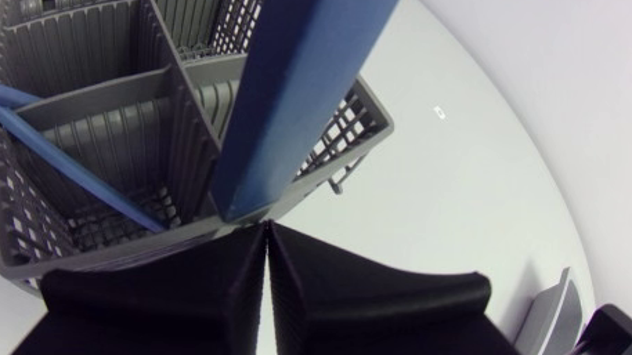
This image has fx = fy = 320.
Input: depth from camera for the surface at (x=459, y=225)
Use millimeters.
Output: 304 mm
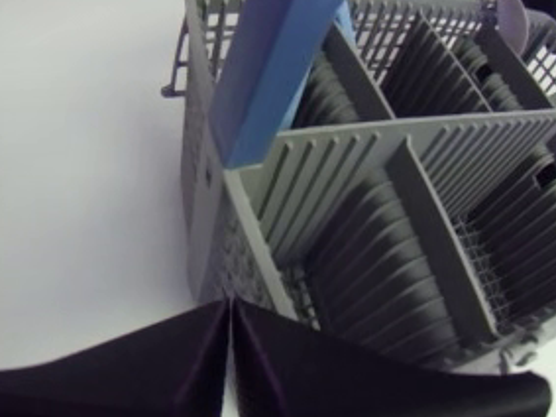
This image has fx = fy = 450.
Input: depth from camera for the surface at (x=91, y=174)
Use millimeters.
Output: 231 mm
